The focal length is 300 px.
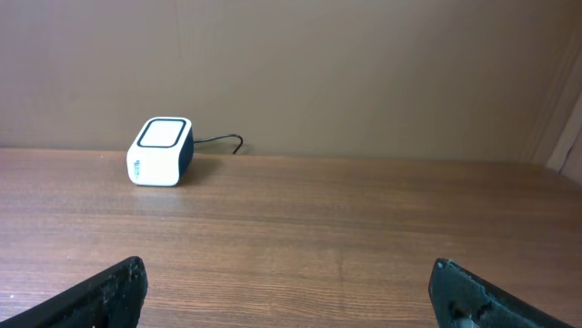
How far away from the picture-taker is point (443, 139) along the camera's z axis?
62.7 cm

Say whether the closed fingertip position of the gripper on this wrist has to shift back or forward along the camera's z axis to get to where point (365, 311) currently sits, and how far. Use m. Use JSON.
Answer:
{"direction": "forward", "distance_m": 0.201}

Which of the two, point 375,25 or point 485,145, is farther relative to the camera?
point 485,145

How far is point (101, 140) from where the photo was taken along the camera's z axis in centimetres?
64.7

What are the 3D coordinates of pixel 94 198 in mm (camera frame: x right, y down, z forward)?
(-312, 56, 470)

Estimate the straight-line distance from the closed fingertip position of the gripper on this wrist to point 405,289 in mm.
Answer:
280

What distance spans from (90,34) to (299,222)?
53.0cm

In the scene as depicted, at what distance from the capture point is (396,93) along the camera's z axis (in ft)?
1.933

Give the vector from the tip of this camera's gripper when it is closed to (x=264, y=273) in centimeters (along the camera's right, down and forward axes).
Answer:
(-2.7, 9.2, 24.3)

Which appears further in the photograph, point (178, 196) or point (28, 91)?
point (28, 91)

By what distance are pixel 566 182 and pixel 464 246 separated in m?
0.360

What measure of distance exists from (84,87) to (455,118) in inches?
30.18

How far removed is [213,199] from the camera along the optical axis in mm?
473

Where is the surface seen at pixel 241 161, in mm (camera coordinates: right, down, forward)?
(-96, -3, 608)

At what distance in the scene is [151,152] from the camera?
0.489m

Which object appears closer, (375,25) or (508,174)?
(375,25)

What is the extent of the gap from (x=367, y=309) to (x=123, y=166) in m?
0.508

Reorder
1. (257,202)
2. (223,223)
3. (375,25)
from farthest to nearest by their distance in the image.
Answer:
(375,25), (257,202), (223,223)

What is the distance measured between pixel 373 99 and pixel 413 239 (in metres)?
0.303

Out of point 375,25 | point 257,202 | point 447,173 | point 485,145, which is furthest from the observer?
point 485,145

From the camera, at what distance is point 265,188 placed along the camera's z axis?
51.4cm

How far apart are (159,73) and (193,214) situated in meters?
0.315

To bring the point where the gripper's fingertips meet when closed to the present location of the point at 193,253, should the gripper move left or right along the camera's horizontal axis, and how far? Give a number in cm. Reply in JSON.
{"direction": "left", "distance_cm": 11.7}

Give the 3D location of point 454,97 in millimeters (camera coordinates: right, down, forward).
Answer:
(333, -132, 589)

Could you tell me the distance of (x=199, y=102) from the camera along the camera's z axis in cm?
60.7

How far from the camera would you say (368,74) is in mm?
574

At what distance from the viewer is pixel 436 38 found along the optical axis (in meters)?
0.544
